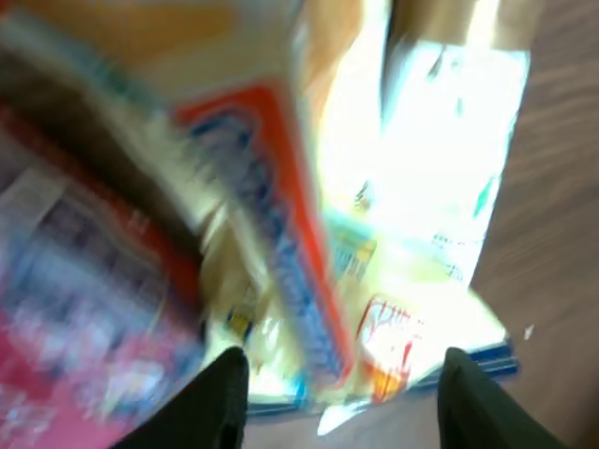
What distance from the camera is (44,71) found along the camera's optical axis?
144 mm

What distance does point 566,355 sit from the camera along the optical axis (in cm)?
28.1

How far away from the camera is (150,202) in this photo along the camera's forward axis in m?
0.169

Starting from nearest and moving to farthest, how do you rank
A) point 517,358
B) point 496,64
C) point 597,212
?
point 496,64 < point 597,212 < point 517,358

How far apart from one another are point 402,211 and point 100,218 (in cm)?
10.6

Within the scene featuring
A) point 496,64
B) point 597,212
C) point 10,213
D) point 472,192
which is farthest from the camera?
point 597,212

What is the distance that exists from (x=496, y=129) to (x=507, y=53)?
0.026 metres

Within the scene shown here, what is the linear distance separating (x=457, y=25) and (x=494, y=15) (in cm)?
1.3

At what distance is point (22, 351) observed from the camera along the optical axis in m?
0.121

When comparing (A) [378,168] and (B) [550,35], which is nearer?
(A) [378,168]

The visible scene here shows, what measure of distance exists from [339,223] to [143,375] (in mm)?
85

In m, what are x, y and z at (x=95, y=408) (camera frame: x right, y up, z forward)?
(-0.064, -0.058, 0.135)

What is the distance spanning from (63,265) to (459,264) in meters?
0.141

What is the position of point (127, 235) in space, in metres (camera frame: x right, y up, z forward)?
(-0.056, -0.004, 0.141)

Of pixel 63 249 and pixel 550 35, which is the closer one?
pixel 63 249

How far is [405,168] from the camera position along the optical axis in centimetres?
15.1

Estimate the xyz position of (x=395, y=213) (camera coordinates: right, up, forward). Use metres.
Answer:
(0.038, 0.004, 0.161)

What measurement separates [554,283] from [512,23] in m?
0.183

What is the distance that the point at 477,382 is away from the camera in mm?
72

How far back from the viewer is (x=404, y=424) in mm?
265

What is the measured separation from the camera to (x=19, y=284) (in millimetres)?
114

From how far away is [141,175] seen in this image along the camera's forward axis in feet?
0.537
